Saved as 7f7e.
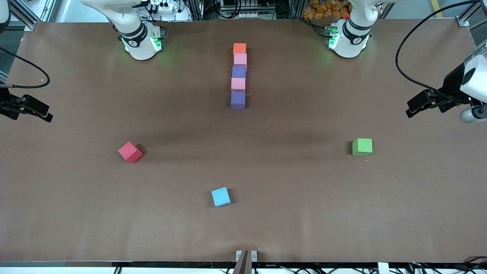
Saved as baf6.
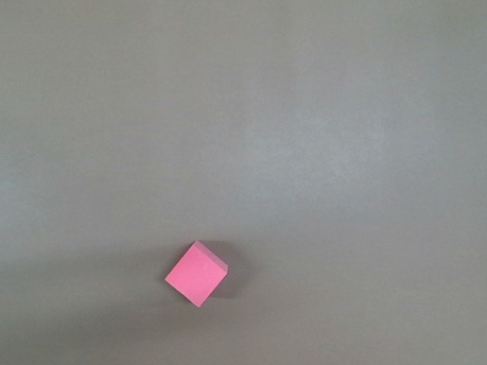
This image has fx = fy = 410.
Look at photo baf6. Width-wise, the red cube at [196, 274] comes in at 2.4 inches.
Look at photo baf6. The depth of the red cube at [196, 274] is 21.3 inches.
